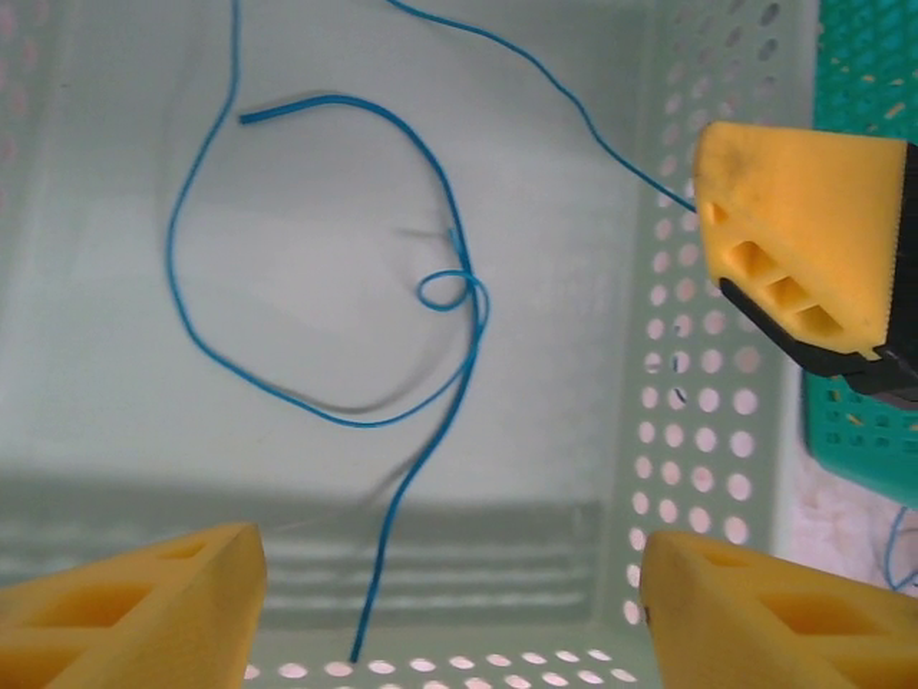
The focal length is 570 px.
Along where the gripper points, the separation between its tips and the teal basket @ x=862, y=438 is 151 millimetres.
Measured sideways from the fingers, the position of the teal basket @ x=862, y=438 is 194 millimetres right.
Along the gripper's pointing direction, the white plastic basket @ x=628, y=409 lies ahead of the fingertips by 144 millimetres.
To line the gripper up with the white plastic basket @ x=628, y=409, it needs to move 77 millimetres right.
